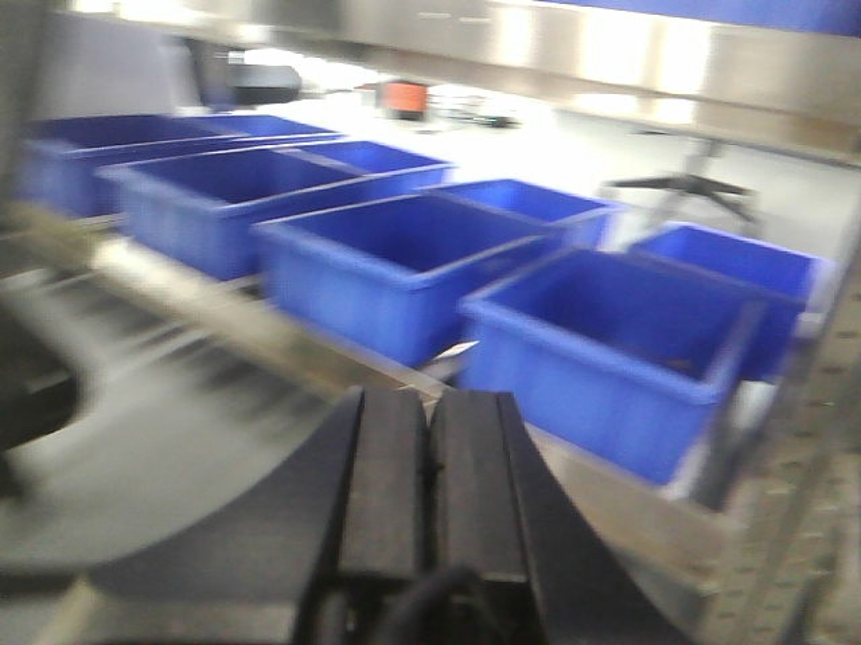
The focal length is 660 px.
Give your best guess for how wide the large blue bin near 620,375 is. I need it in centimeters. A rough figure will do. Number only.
37
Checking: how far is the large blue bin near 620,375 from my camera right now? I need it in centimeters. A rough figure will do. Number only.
83
